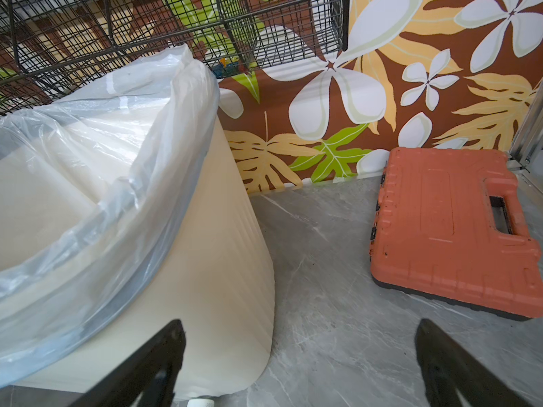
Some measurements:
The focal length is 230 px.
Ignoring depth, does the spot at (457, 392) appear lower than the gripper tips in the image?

yes

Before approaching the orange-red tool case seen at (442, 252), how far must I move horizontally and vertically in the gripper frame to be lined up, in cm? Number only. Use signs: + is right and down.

(+19.0, +10.3)

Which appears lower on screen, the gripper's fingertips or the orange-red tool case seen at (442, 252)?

the gripper's fingertips

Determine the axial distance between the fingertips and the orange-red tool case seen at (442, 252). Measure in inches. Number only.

7.1

